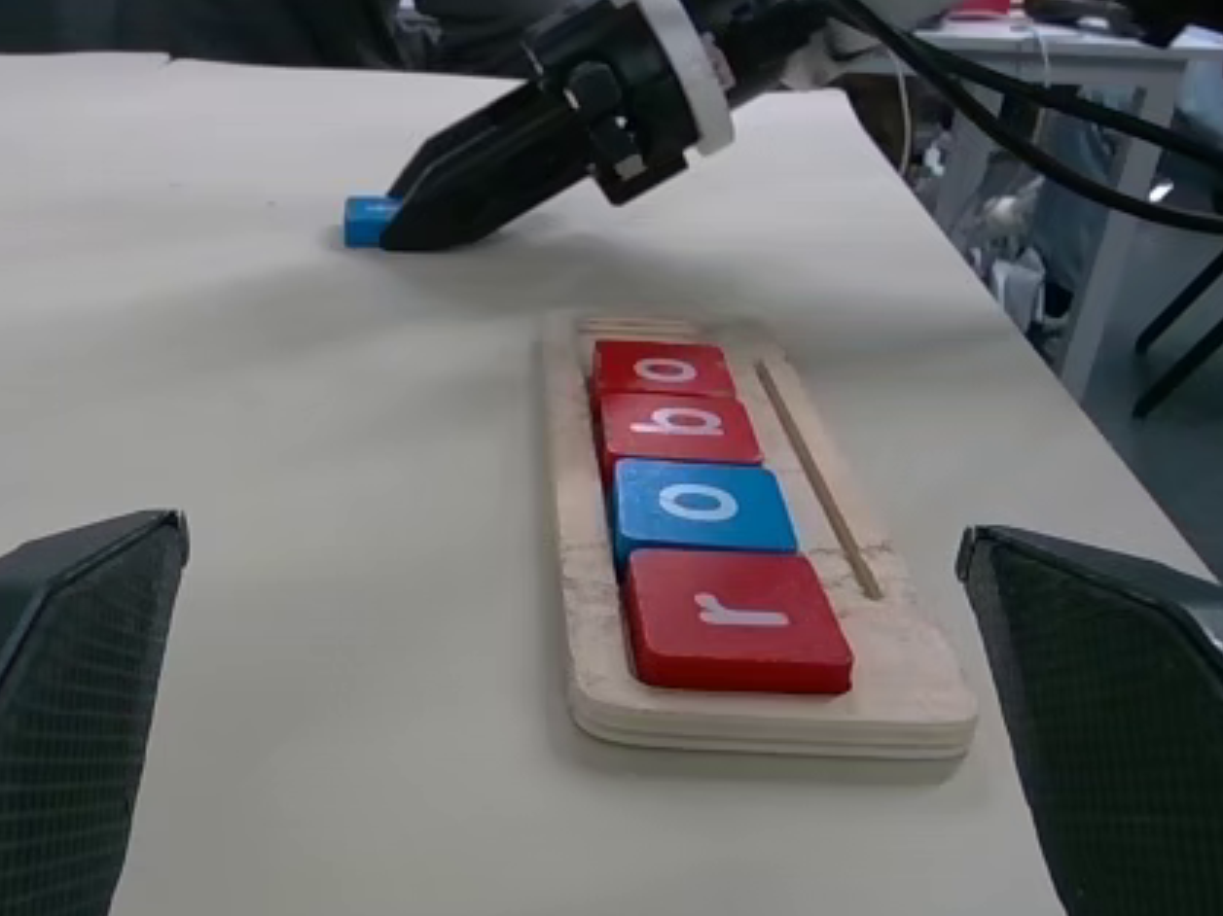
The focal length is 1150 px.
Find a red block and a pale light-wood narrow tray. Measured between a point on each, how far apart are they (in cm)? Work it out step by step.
Red block: at (739, 625), depth ≈ 17.4 cm
Pale light-wood narrow tray: at (909, 707), depth ≈ 17.0 cm
Offset across the image ≈ 2.7 cm
Depth offset = 17.4 − 17.0 = 0.4 cm
Total distance = √(offset across the image² + depth offset²) = √(2.7² + 0.4²) = 2.7 cm
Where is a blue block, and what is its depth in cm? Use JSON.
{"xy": [666, 503], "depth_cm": 20.3}
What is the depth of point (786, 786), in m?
0.166
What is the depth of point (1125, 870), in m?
0.077
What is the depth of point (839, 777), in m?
0.169
